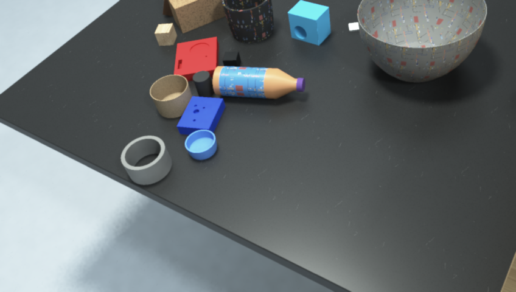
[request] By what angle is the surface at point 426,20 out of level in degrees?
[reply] 58
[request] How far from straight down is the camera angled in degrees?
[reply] 43
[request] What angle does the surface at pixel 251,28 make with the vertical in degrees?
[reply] 3
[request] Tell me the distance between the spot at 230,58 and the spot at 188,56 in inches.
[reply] 5
